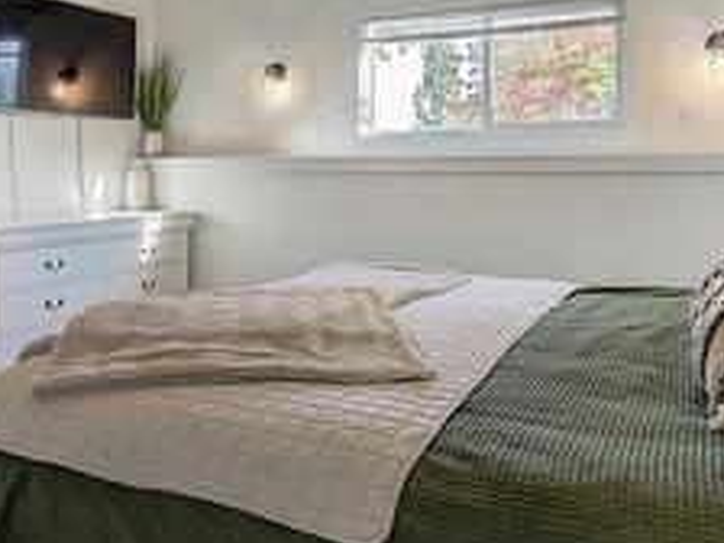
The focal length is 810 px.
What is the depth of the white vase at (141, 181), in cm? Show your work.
Edges: (139, 157), (139, 211)
Physical size: about 33.6 cm
Size in pixels = 211 - 157 = 54 px
Depth = focal length * physical size / size in pixels = 810 * 33.6 / 54 = 504.0 cm
